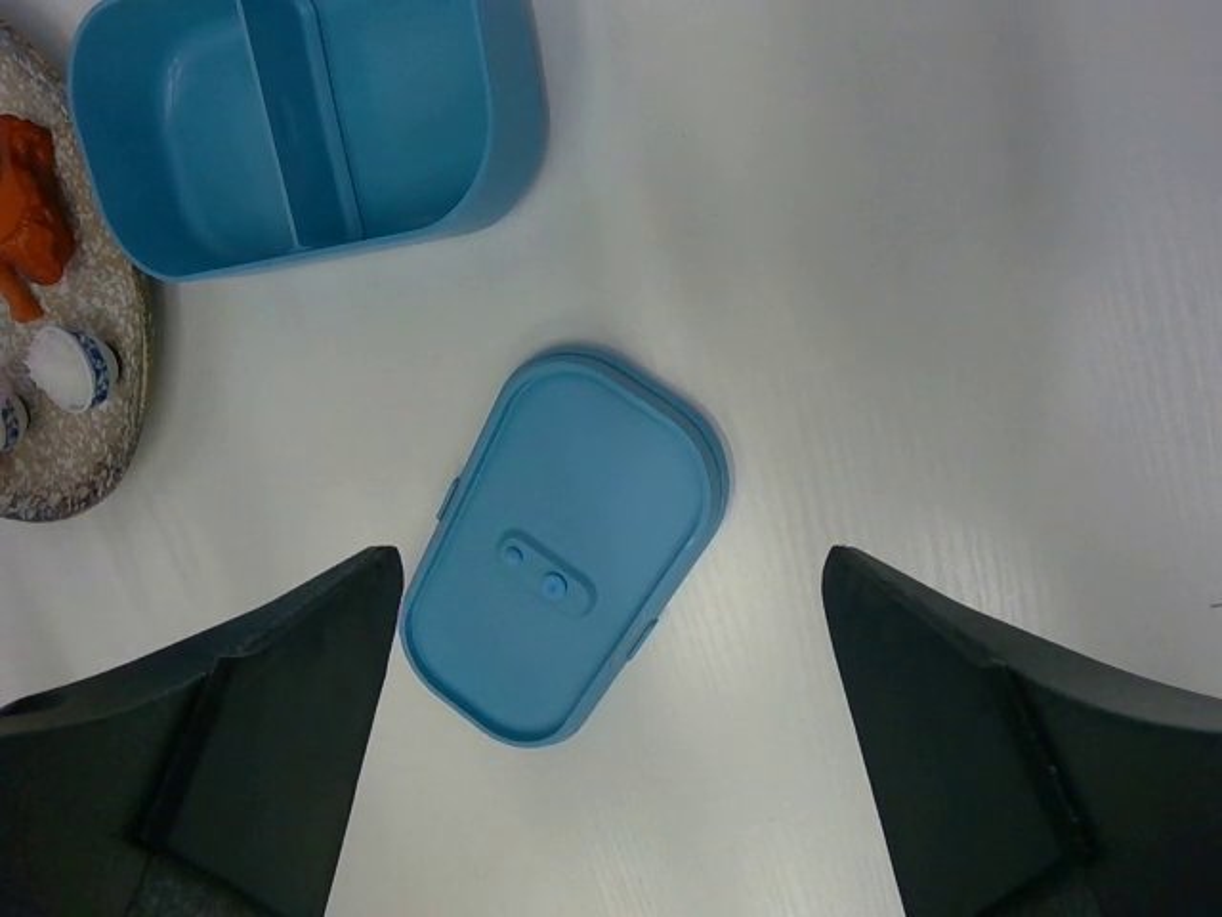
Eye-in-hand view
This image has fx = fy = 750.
Is the part of the plate seen at x=69, y=459 lost if only the left half of the frame is kept?
a. yes
b. no
b

For someone behind the camera facing the same way, is the plate seen at x=69, y=459 on their right-hand side?
a. no
b. yes
a

